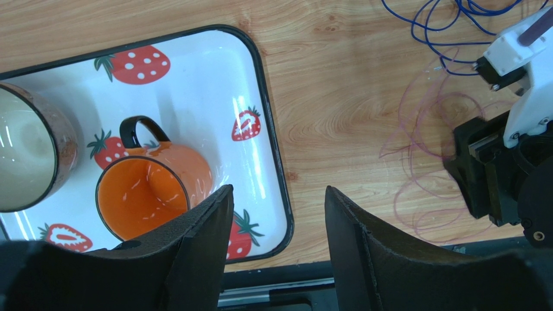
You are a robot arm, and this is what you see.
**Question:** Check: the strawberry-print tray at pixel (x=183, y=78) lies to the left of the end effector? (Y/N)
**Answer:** Y

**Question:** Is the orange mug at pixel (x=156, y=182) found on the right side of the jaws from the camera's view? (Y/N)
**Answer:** N

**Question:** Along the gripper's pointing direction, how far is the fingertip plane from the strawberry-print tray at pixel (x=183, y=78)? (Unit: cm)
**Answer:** Roughly 18.3 cm ahead of the tips.

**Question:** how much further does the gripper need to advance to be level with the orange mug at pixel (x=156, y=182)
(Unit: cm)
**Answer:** 10.5 cm forward.

